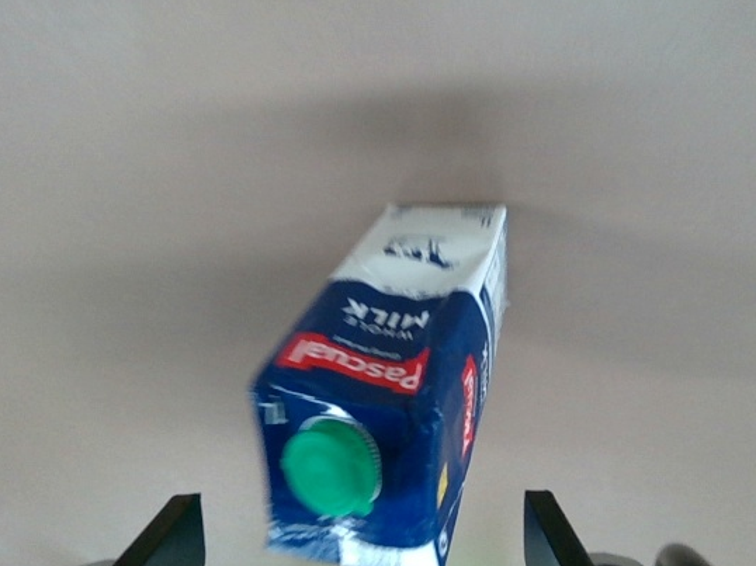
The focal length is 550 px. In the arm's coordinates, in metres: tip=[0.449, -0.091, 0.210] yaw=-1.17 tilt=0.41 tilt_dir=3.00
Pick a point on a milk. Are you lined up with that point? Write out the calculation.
Milk: at (389, 422)
Going straight down, the gripper lands at: (368, 487)
Gap right in the image ~ 0.006 m
Gap up in the image ~ 0.018 m
Image right, in the arm's axes = (cos(yaw), sin(yaw)) = (cos(-1.17), sin(-1.17)) = (0.390, -0.921)
Image up, in the arm's axes = (-sin(yaw), cos(yaw)) = (0.921, 0.390)
Move = gap right * image right + gap up * image up = 0.006 * (0.390, -0.921) + 0.018 * (0.921, 0.390) = (0.019, 0.001) m
New position = tip + move = (0.449, -0.091) + (0.019, 0.001) = (0.468, -0.090) m
Distance to move = sqrt(0.019**2 + 0.001**2) = 0.019 m
Lined up (within 0.02 m)? 0.019 < 0.02, so yes
